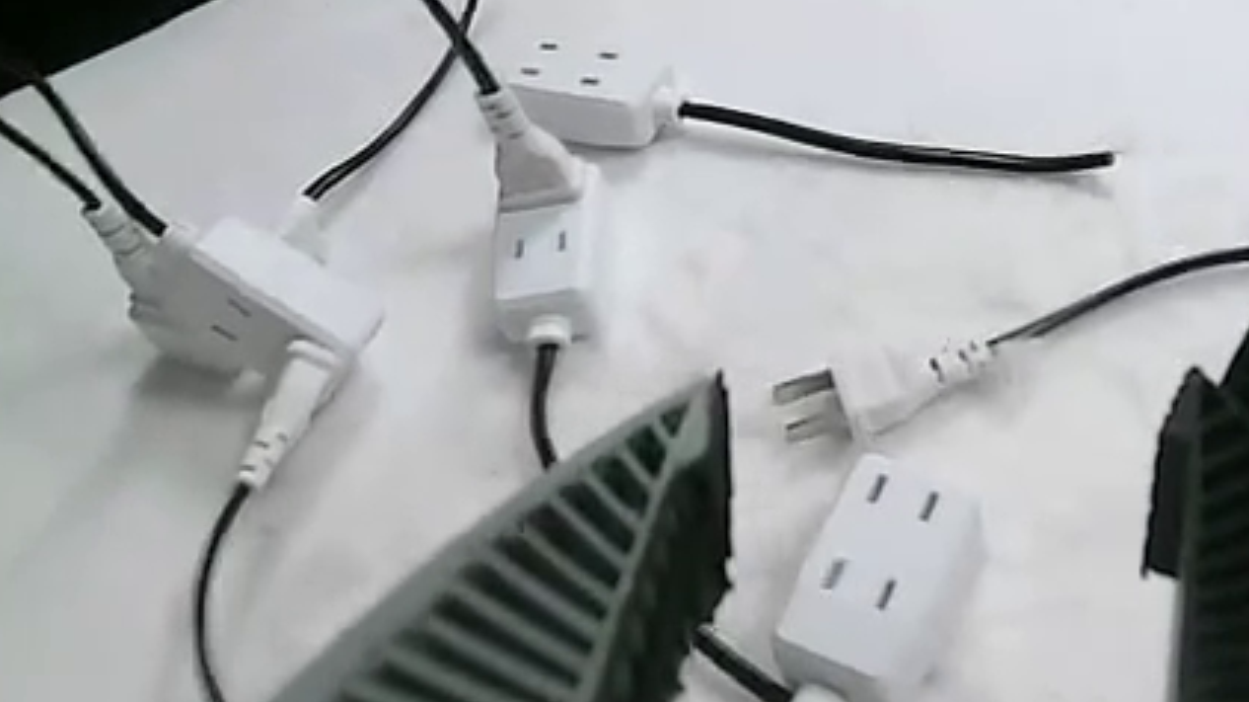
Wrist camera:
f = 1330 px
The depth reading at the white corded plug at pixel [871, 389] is 31.8 cm.
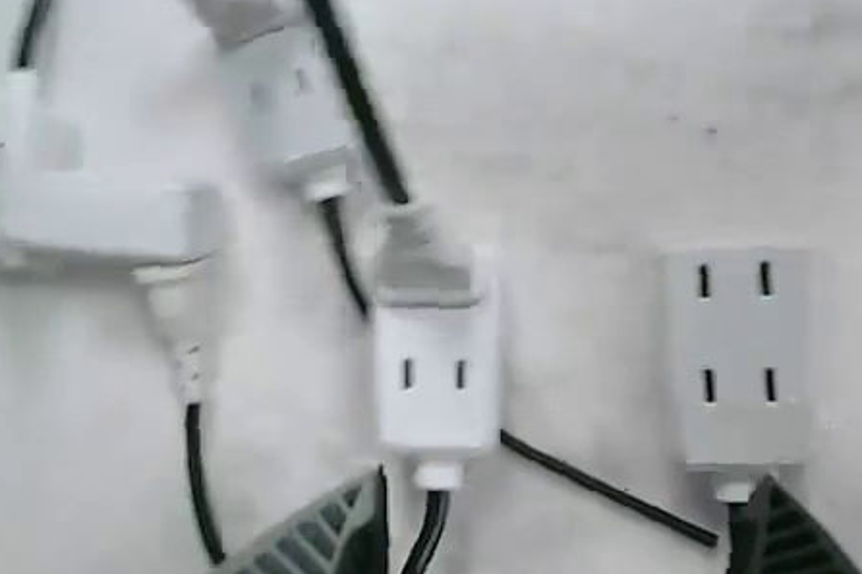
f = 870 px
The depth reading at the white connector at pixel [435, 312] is 19.4 cm.
